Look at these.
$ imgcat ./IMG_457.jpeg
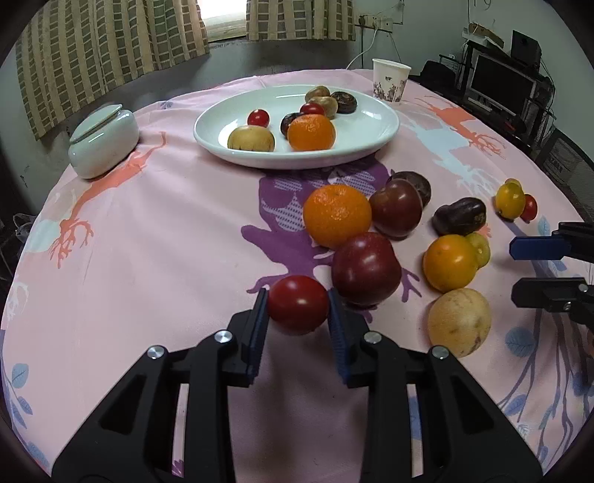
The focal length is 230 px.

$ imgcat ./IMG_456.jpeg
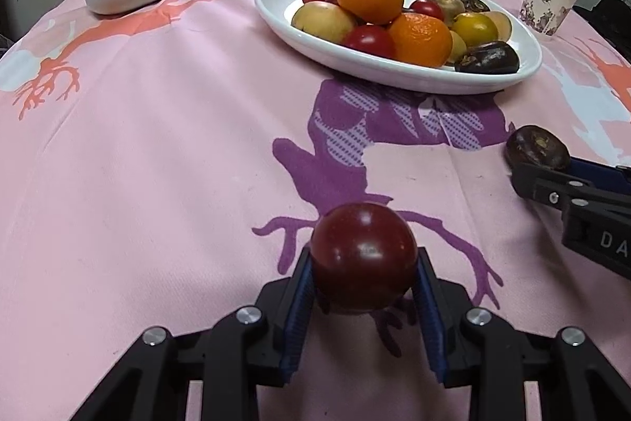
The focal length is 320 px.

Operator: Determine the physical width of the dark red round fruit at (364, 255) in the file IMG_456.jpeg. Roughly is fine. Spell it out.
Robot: Four centimetres.
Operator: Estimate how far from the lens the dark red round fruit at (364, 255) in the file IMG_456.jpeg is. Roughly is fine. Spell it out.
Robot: Ten centimetres.
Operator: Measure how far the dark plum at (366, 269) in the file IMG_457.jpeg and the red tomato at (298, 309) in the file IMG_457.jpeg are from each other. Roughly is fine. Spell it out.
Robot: Four centimetres.
